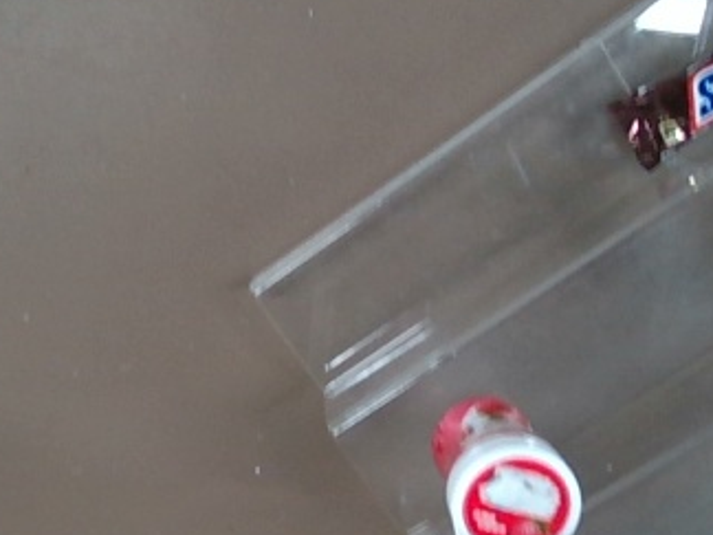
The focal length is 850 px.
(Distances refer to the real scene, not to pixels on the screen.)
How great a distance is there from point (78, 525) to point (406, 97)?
339 mm

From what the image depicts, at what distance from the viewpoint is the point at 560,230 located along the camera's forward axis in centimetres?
51.7

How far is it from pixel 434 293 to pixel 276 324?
97 millimetres

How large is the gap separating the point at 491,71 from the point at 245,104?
0.464 ft

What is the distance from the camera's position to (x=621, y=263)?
520 mm

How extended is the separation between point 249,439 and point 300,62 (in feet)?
0.752

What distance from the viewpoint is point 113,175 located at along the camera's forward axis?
1.654 feet

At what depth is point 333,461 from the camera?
20.85 inches

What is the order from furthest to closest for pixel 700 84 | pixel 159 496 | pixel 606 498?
pixel 159 496 → pixel 606 498 → pixel 700 84

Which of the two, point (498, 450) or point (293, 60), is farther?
point (293, 60)

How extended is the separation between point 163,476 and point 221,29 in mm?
276

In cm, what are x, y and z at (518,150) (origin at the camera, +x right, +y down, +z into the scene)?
(9.1, -6.6, 51.1)

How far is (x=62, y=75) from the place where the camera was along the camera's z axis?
1.629ft

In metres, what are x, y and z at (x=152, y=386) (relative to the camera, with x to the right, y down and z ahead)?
(-0.128, 0.075, 0.520)

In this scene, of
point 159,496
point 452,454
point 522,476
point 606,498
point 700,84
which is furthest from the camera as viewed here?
point 159,496

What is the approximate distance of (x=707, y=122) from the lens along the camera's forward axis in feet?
1.526

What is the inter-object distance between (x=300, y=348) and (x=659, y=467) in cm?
22.4

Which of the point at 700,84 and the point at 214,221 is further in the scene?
the point at 214,221

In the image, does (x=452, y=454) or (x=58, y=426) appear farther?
(x=58, y=426)

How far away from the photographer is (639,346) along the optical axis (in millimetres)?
527

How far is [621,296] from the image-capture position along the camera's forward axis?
52.3cm

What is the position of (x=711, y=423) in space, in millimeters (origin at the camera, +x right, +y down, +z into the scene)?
(214, 96, 532)

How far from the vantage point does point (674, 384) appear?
53.0 cm
